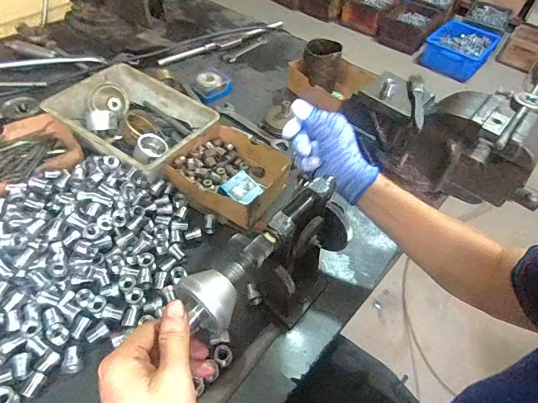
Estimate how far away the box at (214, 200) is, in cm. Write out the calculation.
Edge pixels: (172, 156), (272, 208)
True size ≈ 18.3 cm
Size in pixels = √((272 - 172)² + (208 - 156)²) = 113 px
Focal length ≈ 370 px
Depth = focal length × true size / size in pixels = 370 × 18.3 / 113 = 59.9 cm
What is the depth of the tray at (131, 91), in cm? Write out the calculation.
Edge pixels: (40, 104), (219, 117)
True size ≈ 30.2 cm
Size in pixels = √((219 - 40)² + (117 - 104)²) = 179 px
Depth = focal length × true size / size in pixels = 370 × 30.2 / 179 = 62.4 cm
